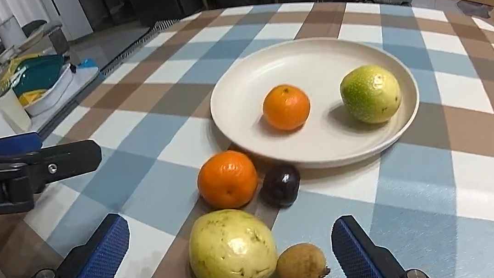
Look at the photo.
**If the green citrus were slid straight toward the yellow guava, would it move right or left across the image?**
left

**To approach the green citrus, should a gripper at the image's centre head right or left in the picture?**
right

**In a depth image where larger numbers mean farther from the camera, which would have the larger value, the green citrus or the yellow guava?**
the green citrus

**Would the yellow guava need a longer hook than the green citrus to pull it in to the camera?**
no

